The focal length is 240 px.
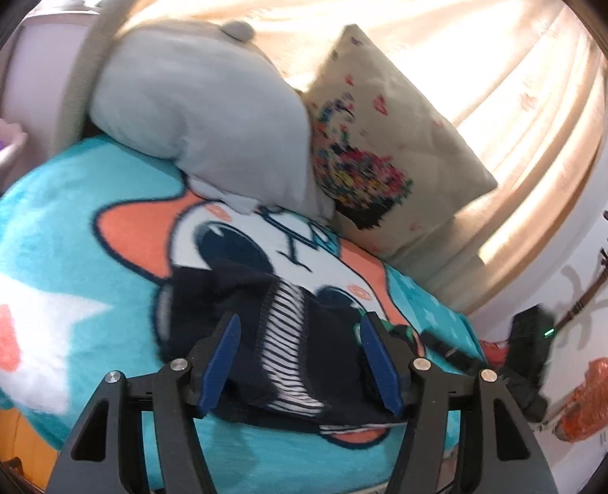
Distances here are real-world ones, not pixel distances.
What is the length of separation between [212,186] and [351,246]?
0.280 meters

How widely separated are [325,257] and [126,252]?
0.925ft

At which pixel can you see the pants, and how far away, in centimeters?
(303, 354), 19.7 centimeters

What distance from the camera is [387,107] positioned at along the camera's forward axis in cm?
27.7

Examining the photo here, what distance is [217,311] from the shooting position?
161mm

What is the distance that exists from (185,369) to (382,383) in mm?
71

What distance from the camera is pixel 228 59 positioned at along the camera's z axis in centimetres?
22.1

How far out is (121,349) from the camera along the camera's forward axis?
0.399 feet

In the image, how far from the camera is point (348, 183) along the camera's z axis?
1.212 feet

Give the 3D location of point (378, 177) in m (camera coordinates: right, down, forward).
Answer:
(0.114, -0.107, 0.347)

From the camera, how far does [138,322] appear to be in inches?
5.65

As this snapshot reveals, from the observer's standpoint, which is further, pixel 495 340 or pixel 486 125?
pixel 495 340

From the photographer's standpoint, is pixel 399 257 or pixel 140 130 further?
pixel 399 257

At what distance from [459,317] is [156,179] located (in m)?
0.909

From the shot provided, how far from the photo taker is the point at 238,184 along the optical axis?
0.314m

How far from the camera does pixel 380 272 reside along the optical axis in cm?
46.8

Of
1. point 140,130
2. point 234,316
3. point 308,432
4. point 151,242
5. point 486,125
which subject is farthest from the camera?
point 486,125

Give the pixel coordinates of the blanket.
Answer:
(86, 232)

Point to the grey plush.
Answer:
(200,106)

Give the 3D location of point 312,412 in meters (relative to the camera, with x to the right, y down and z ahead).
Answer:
(0.007, 0.116, 0.141)
